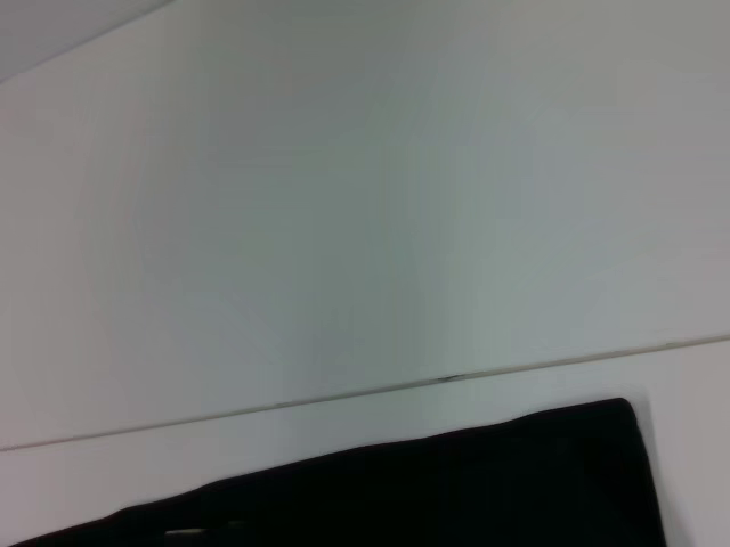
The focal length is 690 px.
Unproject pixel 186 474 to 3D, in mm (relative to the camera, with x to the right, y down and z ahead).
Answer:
(-115, 124, 431)

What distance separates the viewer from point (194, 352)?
0.492 m

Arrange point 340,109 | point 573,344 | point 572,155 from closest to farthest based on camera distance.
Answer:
point 573,344 < point 572,155 < point 340,109

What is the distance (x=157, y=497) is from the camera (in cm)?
43.1

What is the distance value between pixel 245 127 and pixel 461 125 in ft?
0.738

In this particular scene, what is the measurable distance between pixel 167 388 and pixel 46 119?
1.702 ft

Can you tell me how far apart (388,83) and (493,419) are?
1.049 ft

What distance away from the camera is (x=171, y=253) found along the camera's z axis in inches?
22.55

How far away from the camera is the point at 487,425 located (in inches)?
14.04

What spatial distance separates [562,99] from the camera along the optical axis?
1.543 feet

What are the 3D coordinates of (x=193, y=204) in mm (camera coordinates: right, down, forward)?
(-155, -61, 600)

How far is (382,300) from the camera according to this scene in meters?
0.440

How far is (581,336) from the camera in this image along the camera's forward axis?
36.4cm

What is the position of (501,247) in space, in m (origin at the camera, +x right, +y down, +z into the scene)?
(0.079, -0.017, 0.421)

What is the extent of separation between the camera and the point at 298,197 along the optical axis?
0.540m

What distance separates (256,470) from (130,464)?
10.4cm

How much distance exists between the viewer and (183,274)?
1.804 feet

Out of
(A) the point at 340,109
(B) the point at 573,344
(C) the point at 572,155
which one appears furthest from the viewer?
(A) the point at 340,109

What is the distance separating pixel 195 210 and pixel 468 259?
0.272 meters

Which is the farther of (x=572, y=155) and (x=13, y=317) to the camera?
(x=13, y=317)

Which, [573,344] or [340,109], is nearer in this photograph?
[573,344]

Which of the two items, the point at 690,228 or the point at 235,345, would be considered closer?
the point at 690,228

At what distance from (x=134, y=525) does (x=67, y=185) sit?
42.7 cm
